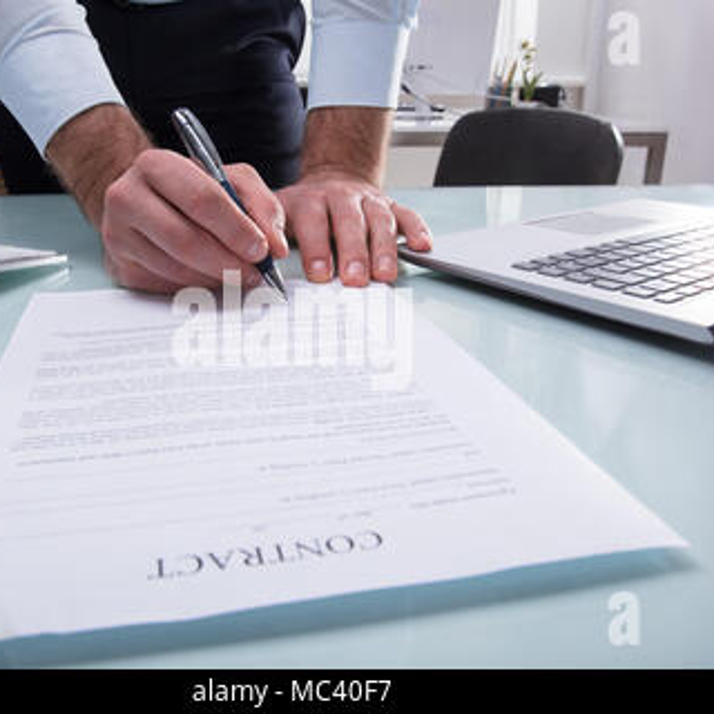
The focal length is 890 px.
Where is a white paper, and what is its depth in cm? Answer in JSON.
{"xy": [235, 480], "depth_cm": 28.2}
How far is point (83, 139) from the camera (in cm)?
54.7
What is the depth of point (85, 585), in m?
0.25
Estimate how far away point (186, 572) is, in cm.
25.2
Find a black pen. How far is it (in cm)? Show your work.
Position in the image: (217, 172)
Opposite edges: (179, 110), (286, 300)
Size in pixels = sqrt((286 - 179)^2 + (300 - 110)^2) = 218 px
True size: about 11.0 cm
Distance from the camera = focal length * true size / size in pixels = 890 * 11.0 / 218 = 44.9 cm
